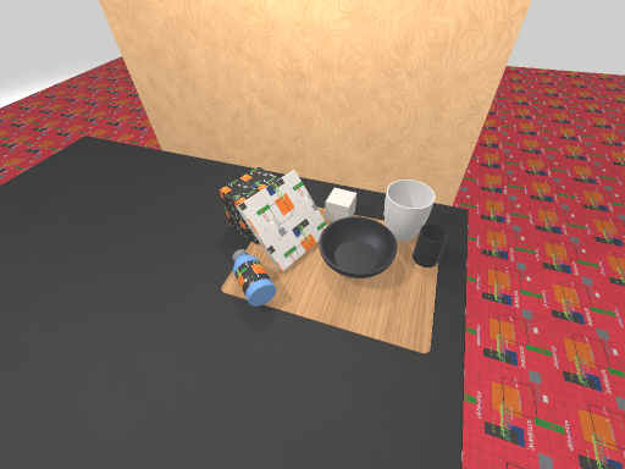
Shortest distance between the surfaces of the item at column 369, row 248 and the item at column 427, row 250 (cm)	4
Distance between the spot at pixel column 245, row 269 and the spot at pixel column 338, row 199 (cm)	26
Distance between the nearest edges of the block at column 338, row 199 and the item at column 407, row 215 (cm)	7
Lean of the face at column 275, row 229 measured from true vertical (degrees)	40
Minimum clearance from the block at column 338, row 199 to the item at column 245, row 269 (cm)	19
